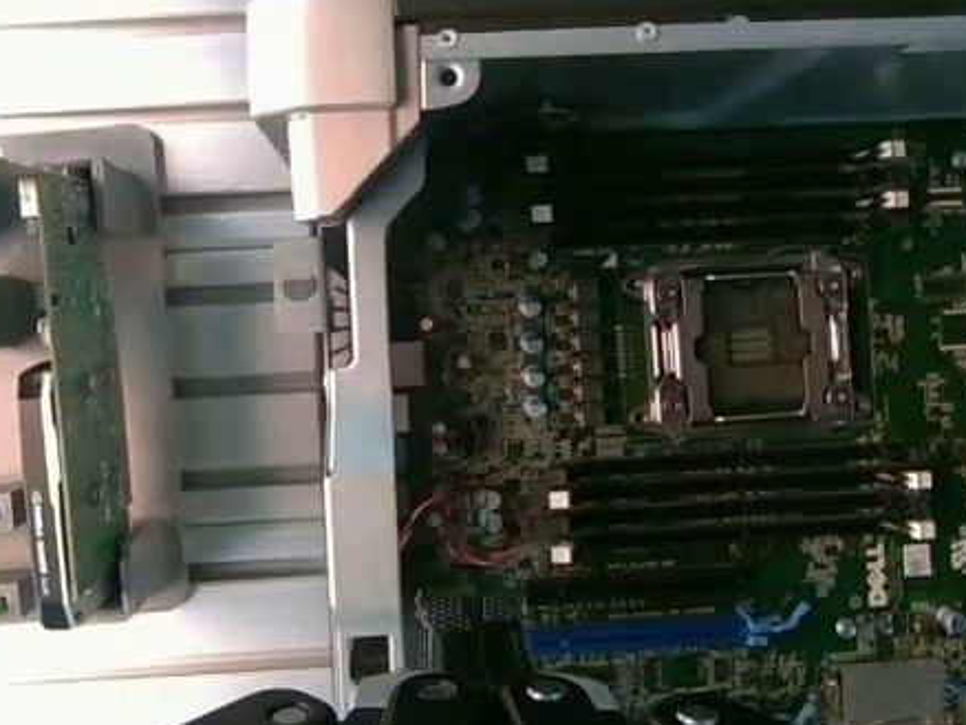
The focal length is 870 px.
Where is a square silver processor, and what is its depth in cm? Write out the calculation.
Location: (748, 333)
Edges: (650, 352), (848, 336)
Size in pixels = sqrt((848 - 650)^2 + (352 - 336)^2) = 199 px
True size ≈ 8.4 cm
Distance from the camera = focal length * true size / size in pixels = 870 * 8.4 / 199 = 36.7 cm
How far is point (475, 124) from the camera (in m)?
0.340
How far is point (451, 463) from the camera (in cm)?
35.9
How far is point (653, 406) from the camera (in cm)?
36.1
